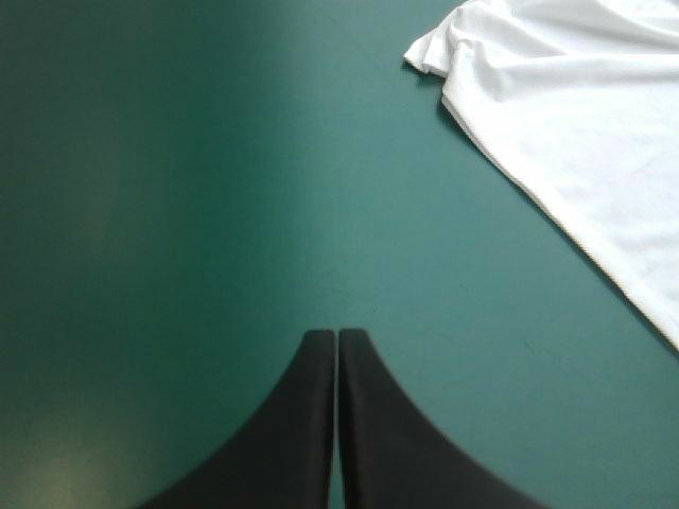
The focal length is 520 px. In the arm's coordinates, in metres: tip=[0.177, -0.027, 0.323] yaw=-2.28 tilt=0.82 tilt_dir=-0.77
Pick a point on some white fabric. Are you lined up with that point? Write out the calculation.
White fabric: at (562, 87)
Spot straight below the gripper: (316, 444)
Offset right in the picture ≈ 0.226 m
Offset up in the picture ≈ 0.298 m
Picture right, in the arm's axes = (cos(yaw), sin(yaw)) = (cos(-2.28), sin(-2.28)) = (-0.651, -0.759)
Picture up, in the arm's axes = (-sin(yaw), cos(yaw)) = (0.759, -0.651)
Move = offset right * picture right + offset up * picture up = 0.226 * (-0.651, -0.759) + 0.298 * (0.759, -0.651) = (0.079, -0.366) m
Target = tip + move = (0.177, -0.027) + (0.079, -0.366) = (0.256, -0.393) m
Length of the move = sqrt(0.079^2 + (-0.366)^2) = 0.374 m
Lined up (within 0.02 m)? 0.374 >= 0.02, so no
